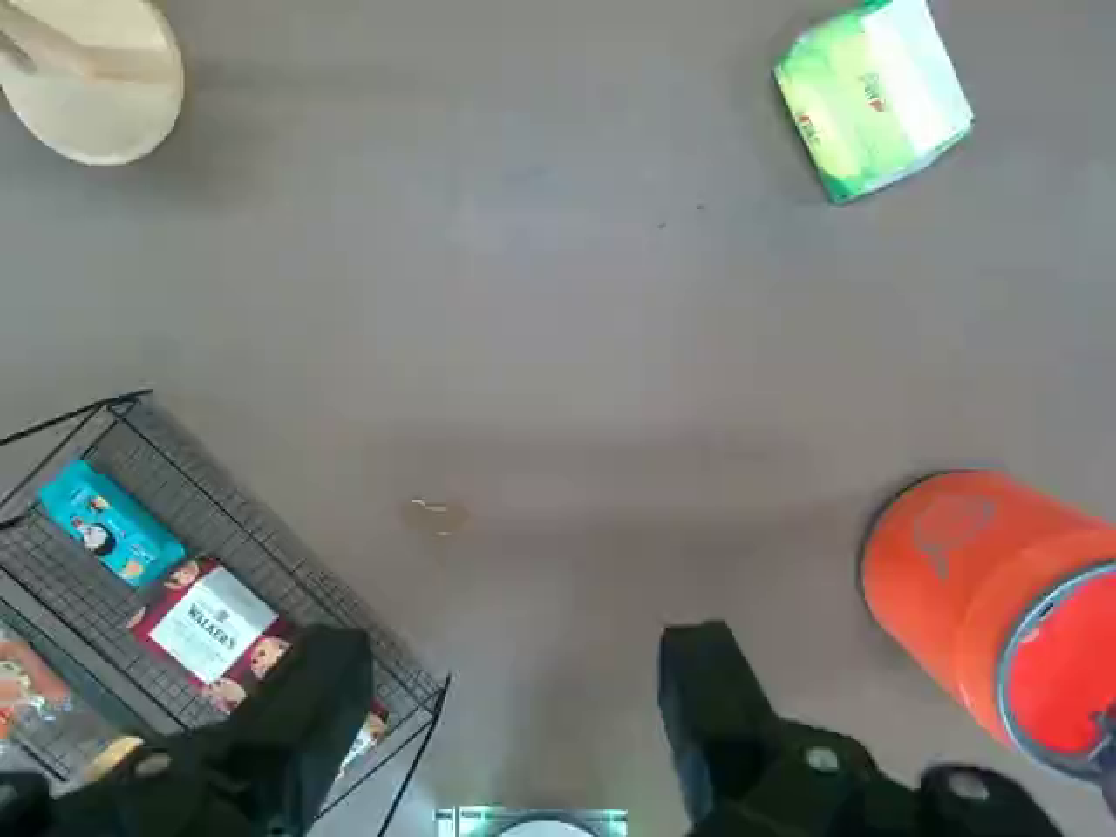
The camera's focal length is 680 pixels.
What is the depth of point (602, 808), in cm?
69.6
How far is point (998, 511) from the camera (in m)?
0.521
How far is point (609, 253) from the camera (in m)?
0.594
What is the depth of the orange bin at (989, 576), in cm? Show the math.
True span ≈ 17.1 cm
Edge pixels: (961, 703), (1055, 500)
Span in pixels = √((1055 - 961)² + (703 - 500)²) = 224 px
Distance from the camera = focal length × true span / span in pixels = 680 × 17.1 / 224 = 51.9 cm
